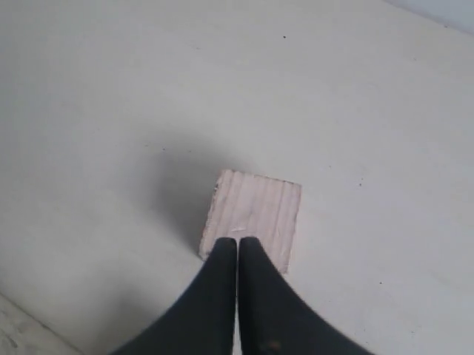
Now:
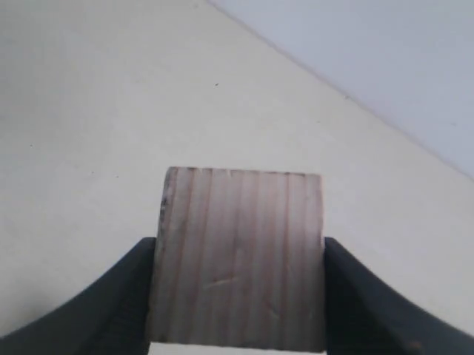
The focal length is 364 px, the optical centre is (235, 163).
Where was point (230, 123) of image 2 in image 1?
[309, 74]
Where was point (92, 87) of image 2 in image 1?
[154, 56]
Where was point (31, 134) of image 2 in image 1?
[101, 113]
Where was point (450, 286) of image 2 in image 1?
out of view
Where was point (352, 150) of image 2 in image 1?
[464, 86]
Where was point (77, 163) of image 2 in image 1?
[150, 138]
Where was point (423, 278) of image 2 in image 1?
out of view
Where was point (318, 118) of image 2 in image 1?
[416, 53]
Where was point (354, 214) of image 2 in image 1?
out of view
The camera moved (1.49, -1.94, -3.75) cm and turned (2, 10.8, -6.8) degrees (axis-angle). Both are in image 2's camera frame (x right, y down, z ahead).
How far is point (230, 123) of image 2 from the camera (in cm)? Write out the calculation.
Match in image 1: (309, 74)
Lens distortion: small
Without the rotation = (309, 74) rotated by (-2, -10.8, 6.8) degrees = (248, 94)
Parallax in y = 94 - 123 = -29 px
Pixels from centre = 94 - 163 = -69 px
Depth = (focal length * move down - pixels from centre * move ahead) / parallax = (364 * (-1.94) - (-69) * (-3.75)) / (-29) = (-706.16 - 258.75) / (-29) = -964.91 / (-29) = 33.3 cm
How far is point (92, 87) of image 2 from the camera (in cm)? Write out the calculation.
Match in image 1: (154, 56)
Lens distortion: small
Without the rotation = (154, 56) rotated by (-2, -10.8, 6.8) degrees = (93, 50)
Parallax in y = 50 - 87 = -37 px
Pixels from centre = 50 - 163 = -113 px
Depth = (focal length * move down - pixels from centre * move ahead) / parallax = (364 * (-1.94) - (-113) * (-3.75)) / (-37) = (-706.16 - 423.75) / (-37) = -1129.91 / (-37) = 30.5 cm
